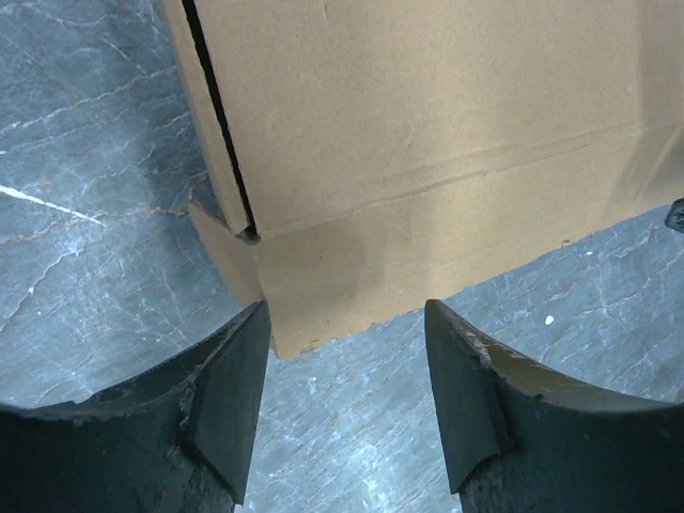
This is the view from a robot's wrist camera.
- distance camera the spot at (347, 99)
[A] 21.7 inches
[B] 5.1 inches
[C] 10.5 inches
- B
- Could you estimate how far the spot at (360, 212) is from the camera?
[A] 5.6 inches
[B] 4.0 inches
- A
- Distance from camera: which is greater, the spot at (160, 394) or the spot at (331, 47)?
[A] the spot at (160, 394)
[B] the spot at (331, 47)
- B
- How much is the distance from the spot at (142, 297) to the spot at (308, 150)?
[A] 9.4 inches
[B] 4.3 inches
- B
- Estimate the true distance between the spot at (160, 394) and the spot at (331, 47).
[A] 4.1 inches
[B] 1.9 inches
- A
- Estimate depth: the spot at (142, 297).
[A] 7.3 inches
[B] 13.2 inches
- A
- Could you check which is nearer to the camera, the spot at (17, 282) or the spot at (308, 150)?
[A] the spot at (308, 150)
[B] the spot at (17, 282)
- A
